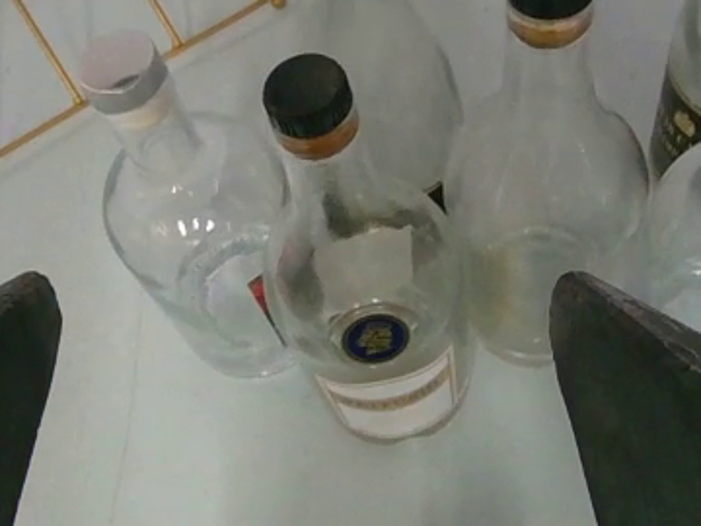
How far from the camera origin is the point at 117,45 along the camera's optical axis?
31.9 centimetres

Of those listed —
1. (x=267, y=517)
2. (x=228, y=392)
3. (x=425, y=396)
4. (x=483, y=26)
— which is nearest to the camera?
(x=425, y=396)

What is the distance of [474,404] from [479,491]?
0.153 feet

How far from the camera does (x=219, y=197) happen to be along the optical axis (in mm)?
384

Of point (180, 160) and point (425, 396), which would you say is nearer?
point (180, 160)

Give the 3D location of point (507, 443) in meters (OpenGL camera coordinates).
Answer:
(0.082, -0.094, -0.460)

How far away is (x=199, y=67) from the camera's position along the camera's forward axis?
625 mm

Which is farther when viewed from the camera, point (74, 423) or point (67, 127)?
point (67, 127)

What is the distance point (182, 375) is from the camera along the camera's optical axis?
1.664 ft

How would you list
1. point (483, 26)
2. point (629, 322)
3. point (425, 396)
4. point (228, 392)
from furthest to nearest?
point (483, 26)
point (228, 392)
point (425, 396)
point (629, 322)

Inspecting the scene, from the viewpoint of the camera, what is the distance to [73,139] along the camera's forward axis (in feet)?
2.002

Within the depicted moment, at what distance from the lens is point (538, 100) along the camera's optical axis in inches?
12.46

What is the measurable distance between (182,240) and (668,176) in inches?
8.56

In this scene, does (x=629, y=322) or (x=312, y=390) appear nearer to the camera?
(x=629, y=322)

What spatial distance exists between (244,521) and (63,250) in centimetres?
22.6

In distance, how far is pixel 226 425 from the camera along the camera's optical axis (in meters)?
0.488

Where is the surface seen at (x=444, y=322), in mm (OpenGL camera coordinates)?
(39, -24, -361)

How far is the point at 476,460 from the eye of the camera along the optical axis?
0.458m

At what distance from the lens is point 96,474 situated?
0.487 metres

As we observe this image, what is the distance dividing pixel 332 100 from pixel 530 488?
0.872 ft

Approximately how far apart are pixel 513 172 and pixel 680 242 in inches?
3.05

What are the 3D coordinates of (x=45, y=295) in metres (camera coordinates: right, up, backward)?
(-0.052, -0.005, -0.141)

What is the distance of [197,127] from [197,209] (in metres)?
0.038
